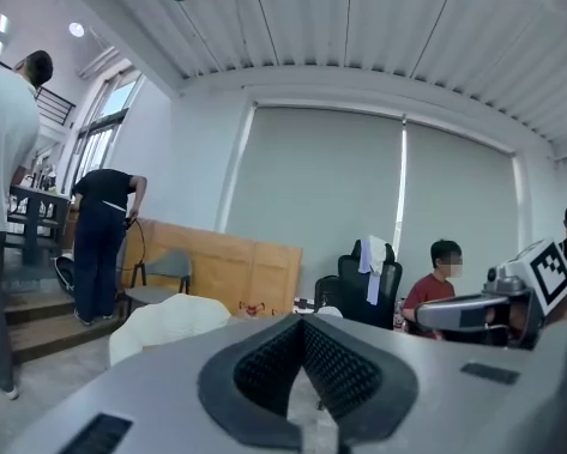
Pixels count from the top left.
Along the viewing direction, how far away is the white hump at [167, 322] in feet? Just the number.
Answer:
3.2
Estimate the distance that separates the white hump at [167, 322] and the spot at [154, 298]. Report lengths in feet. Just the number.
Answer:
1.2
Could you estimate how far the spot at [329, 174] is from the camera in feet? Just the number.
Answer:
5.7
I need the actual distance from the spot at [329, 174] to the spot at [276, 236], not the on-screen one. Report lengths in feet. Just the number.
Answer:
2.7
